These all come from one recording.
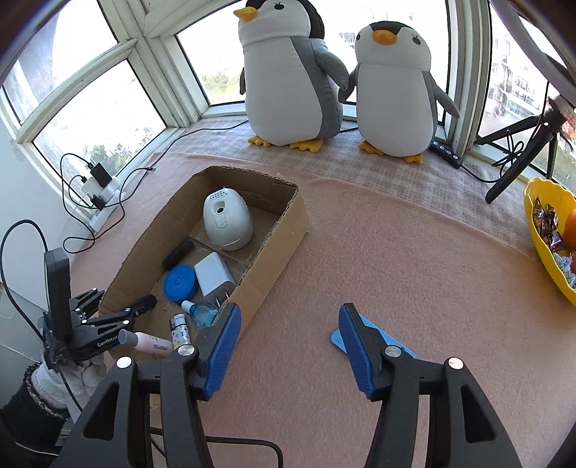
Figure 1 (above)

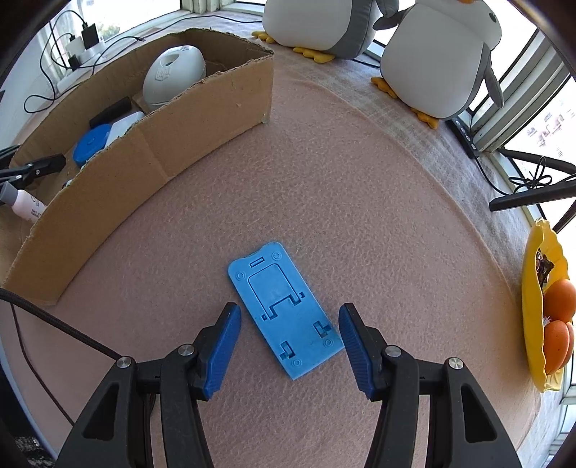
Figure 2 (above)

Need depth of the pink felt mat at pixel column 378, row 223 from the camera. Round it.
~15 cm
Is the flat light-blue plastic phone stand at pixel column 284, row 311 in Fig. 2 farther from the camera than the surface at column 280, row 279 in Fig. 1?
No
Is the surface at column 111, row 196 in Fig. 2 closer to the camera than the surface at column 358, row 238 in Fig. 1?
Yes
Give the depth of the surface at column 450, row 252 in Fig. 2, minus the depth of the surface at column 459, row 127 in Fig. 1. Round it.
-8 cm
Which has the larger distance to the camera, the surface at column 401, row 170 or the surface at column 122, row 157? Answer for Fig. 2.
The surface at column 401, row 170
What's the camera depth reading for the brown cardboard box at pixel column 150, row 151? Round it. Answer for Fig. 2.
~10 cm
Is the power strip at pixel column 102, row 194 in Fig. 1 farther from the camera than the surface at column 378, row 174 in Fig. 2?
Yes
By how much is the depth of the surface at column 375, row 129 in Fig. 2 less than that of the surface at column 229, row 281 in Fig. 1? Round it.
4 cm
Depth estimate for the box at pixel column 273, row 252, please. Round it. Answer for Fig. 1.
~20 cm
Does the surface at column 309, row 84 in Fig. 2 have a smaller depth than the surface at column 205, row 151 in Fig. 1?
Yes
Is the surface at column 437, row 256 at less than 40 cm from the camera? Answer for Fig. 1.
Yes
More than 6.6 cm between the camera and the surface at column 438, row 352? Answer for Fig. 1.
Yes
